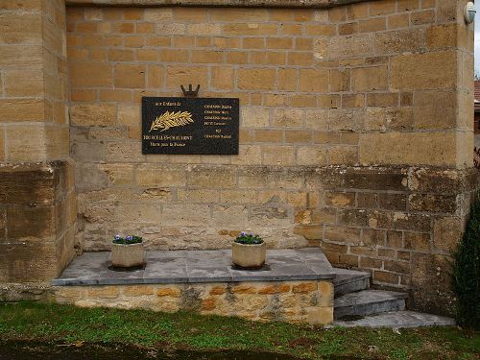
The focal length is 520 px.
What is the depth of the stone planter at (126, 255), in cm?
574.2
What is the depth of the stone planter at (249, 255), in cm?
577.0
